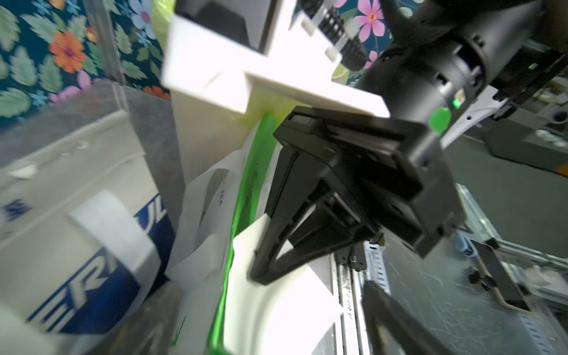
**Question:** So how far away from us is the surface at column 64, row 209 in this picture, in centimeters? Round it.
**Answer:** 13

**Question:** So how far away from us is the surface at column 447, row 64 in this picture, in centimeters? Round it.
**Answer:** 10

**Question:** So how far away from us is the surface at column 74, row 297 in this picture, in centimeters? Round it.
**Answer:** 15

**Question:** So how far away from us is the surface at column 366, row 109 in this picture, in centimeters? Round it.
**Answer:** 9

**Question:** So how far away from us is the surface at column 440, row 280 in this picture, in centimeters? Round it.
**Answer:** 47

